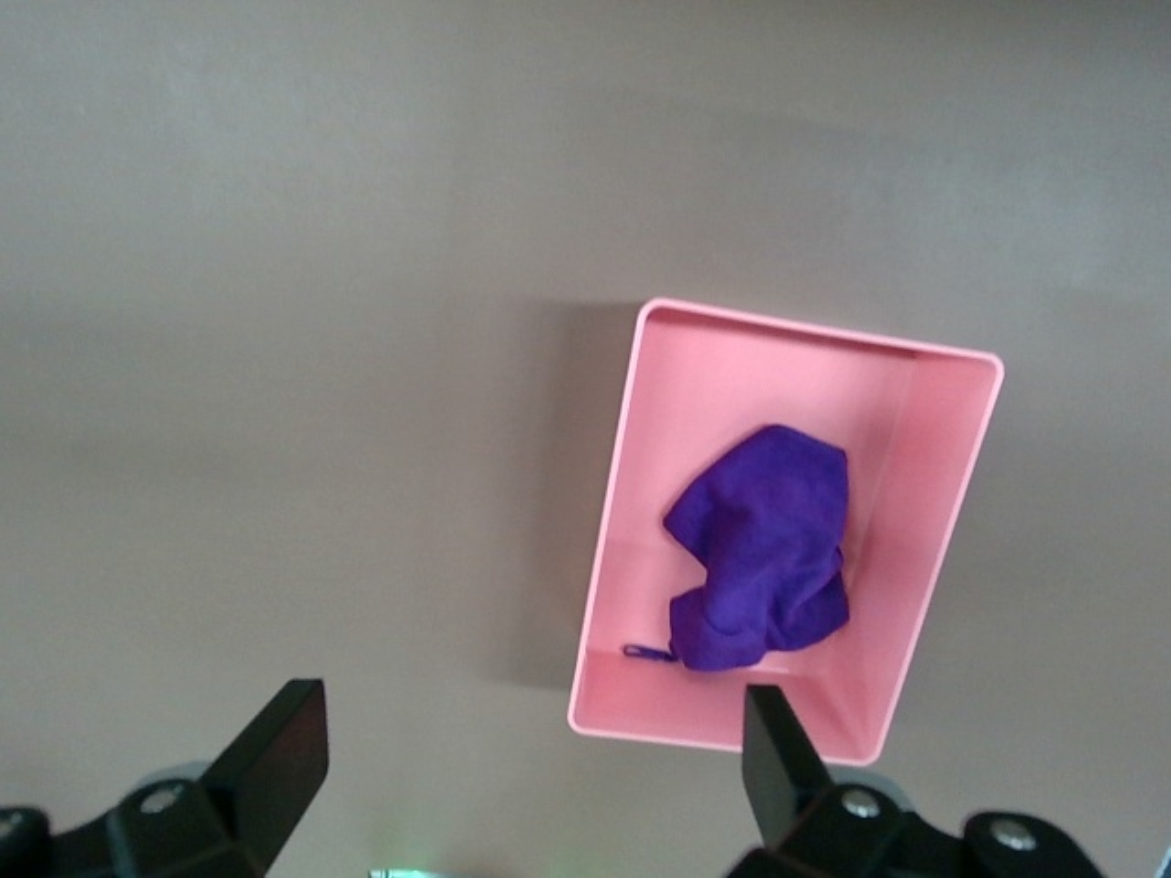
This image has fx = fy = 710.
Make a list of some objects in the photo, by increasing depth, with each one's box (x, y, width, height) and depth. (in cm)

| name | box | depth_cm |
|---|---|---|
| purple cloth | [664, 426, 185, 245] | 54.5 |
| pink plastic bin | [569, 300, 434, 465] | 54.6 |

